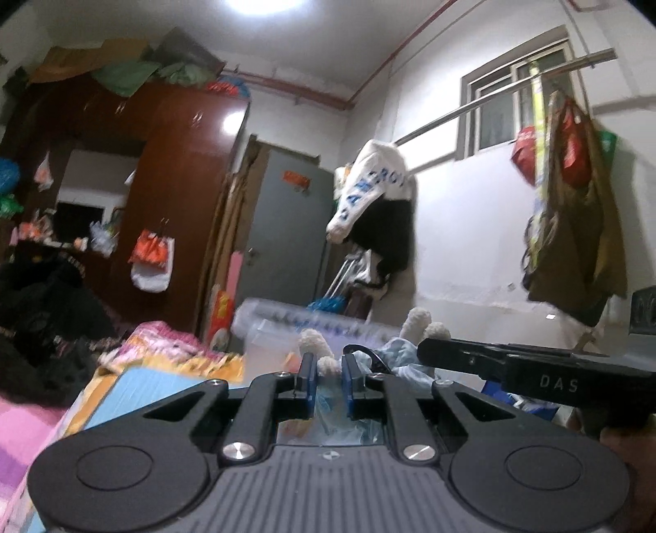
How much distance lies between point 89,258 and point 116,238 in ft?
1.030

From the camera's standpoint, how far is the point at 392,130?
2038mm

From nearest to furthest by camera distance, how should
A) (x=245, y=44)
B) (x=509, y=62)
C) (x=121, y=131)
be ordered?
(x=509, y=62)
(x=121, y=131)
(x=245, y=44)

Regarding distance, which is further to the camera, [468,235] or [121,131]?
[121,131]

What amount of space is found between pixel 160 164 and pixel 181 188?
311mm

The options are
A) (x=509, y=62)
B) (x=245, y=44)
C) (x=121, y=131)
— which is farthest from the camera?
(x=245, y=44)

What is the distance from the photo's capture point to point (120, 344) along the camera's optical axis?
43.54 inches

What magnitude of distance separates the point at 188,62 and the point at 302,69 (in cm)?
127.7

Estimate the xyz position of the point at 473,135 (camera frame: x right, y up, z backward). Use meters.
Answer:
(0.769, 0.823, -1.332)

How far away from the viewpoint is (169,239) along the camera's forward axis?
2206mm

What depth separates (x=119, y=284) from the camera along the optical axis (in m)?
2.119

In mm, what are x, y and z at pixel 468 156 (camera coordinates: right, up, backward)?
(698, 677, -1306)

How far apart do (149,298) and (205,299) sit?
20.51 inches

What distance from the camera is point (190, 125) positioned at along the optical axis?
2156 mm

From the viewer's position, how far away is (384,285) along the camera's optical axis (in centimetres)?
167.0

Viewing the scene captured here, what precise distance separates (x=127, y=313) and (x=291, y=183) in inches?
75.60

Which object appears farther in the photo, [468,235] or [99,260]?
[99,260]

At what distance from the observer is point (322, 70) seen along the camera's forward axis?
2702 mm

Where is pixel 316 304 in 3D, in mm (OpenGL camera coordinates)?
(-74, -84, -1967)

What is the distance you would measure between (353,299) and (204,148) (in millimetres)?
1763

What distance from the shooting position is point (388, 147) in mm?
1523

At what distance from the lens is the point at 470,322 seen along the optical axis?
111.2 cm
